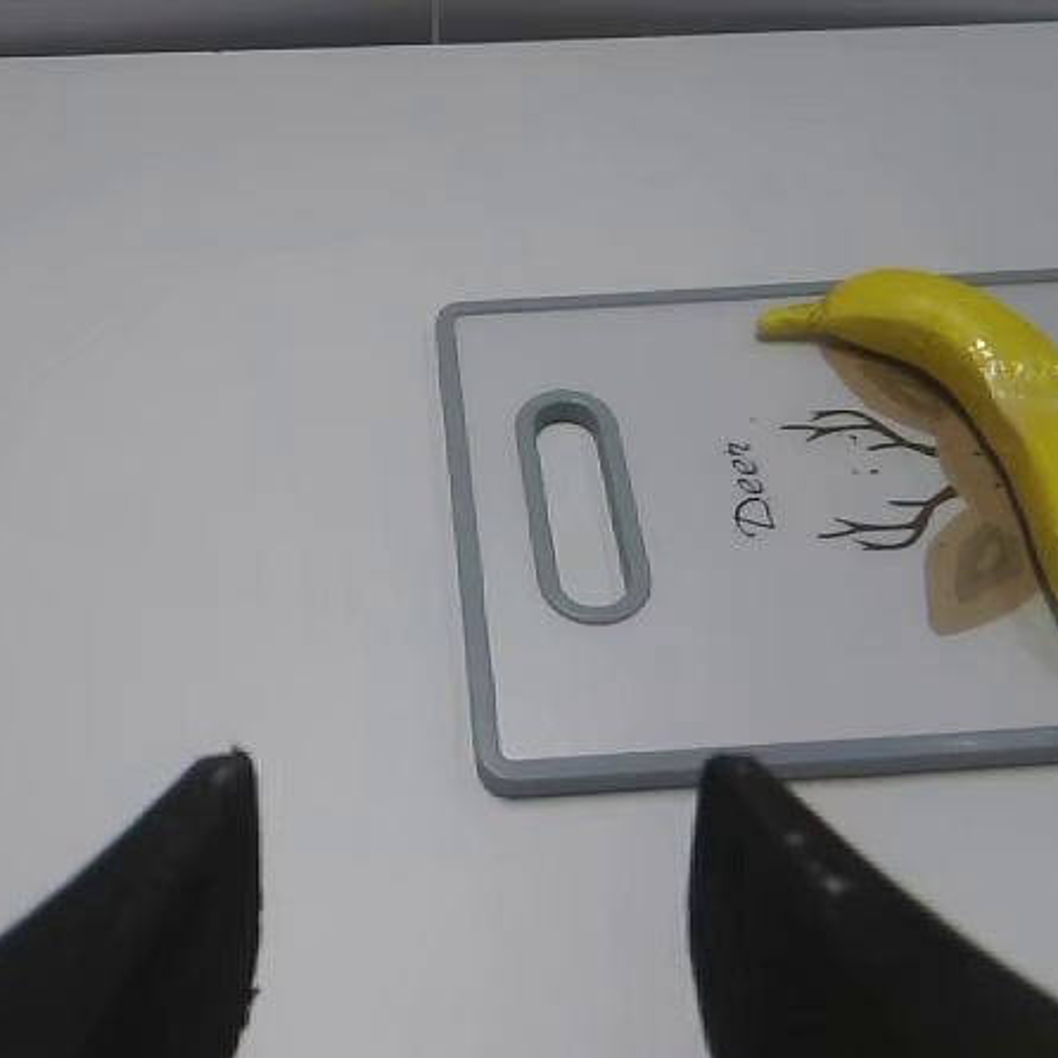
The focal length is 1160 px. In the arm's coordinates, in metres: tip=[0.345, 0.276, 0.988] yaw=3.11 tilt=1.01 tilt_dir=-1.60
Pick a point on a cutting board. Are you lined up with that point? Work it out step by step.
Cutting board: at (470, 594)
Where the gripper would land if it went straight down: below the image
Offset right in the image ≈ 0.003 m
Offset up in the image ≈ 0.186 m
Image right, in the arm's axes = (cos(yaw), sin(yaw)) = (cos(3.11), sin(3.11)) = (-1.000, 0.032)
Image up, in the arm's axes = (-sin(yaw), cos(yaw)) = (-0.032, -1.000)
Move = offset right × image right + offset up × image up = 0.003 × (-1.000, 0.032) + 0.186 × (-0.032, -1.000) = (-0.009, -0.186) m
Goal = tip + move = (0.345, 0.276) + (-0.009, -0.186) = (0.336, 0.090) m
Length of the move = √((-0.009)² + (-0.186)²) = 0.186 m
Lined up (within 0.02 m)? 0.186 ≥ 0.02, so no
